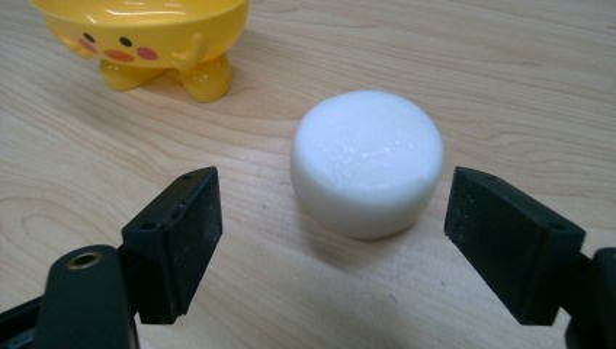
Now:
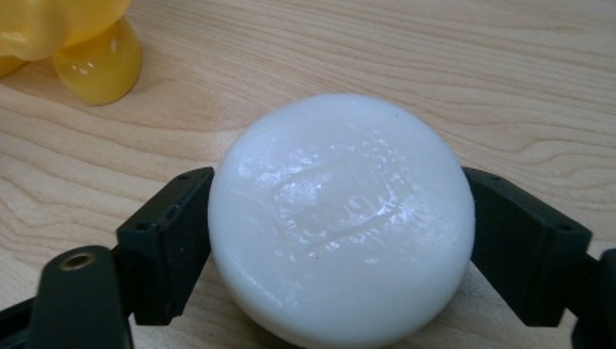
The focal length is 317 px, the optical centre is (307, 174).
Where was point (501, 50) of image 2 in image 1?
[481, 76]
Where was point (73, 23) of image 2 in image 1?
[210, 49]
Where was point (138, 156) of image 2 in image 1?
[232, 133]
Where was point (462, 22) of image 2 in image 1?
[454, 57]
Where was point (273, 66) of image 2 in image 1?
[321, 82]
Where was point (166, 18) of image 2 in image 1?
[247, 50]
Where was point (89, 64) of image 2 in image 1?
[204, 76]
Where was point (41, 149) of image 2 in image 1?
[170, 127]
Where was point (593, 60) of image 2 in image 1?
[547, 84]
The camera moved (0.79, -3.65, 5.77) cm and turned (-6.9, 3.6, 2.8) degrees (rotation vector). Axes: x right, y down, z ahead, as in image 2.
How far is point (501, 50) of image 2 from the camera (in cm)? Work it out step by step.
Match in image 1: (481, 76)
Lens distortion: small
With the camera's turn undone = (481, 76) rotated by (6.9, -3.6, -2.8) degrees = (457, 28)
Parallax in x = 457 - 501 = -44 px
Pixels from centre = 457 - 307 = 150 px
Depth = (focal length · move right - pixels from centre · move ahead) / parallax = (317 · 0.79 - 150 · 5.77) / (-44) = (250.43 - 865.5) / (-44) = -615.07 / (-44) = 14.0 cm
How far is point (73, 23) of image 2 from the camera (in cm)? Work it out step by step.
Match in image 1: (210, 49)
Lens distortion: small
With the camera's turn undone = (210, 49) rotated by (6.9, -3.6, -2.8) degrees = (174, 5)
Parallax in x = 174 - 73 = 101 px
Pixels from centre = 174 - 307 = -133 px
Depth = (focal length · move right - pixels from centre · move ahead) / parallax = (317 · 0.79 - (-133) · 5.77) / 101 = (250.43 - (-767.41)) / 101 = 1017.84 / 101 = 10.1 cm
